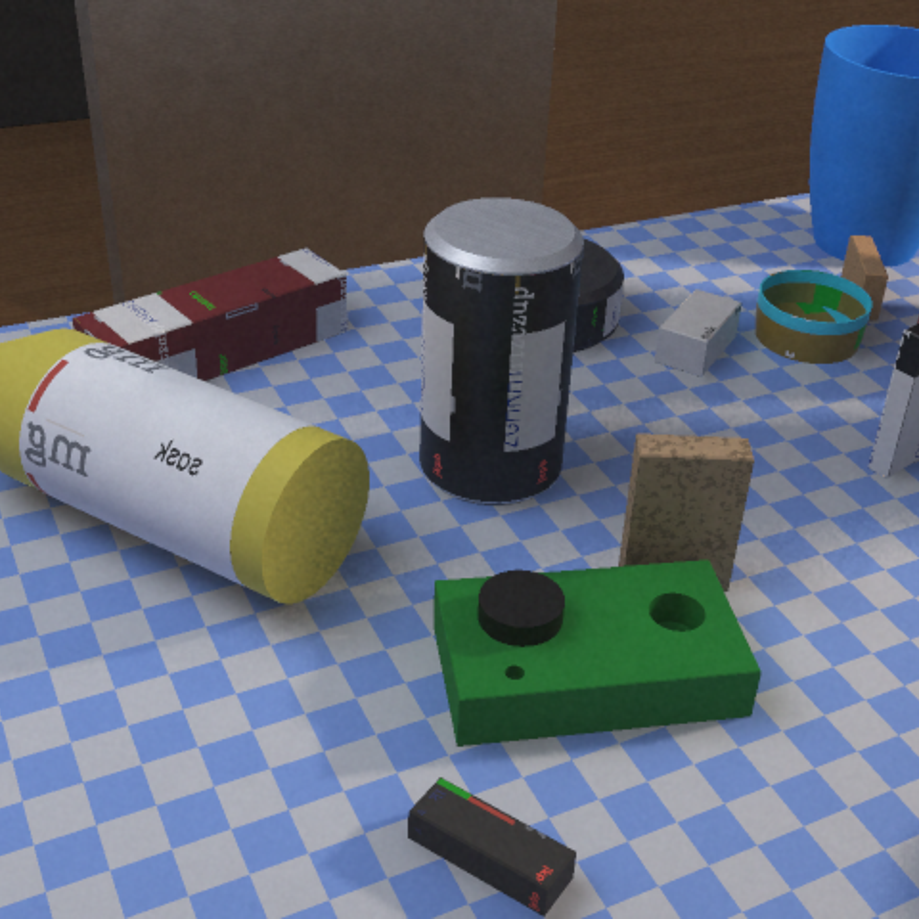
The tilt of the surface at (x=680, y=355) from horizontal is 90 deg.
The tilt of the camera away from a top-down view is 55 deg.
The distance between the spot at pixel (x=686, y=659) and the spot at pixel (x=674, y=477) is 74 mm.
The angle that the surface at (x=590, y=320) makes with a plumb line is 0 deg.
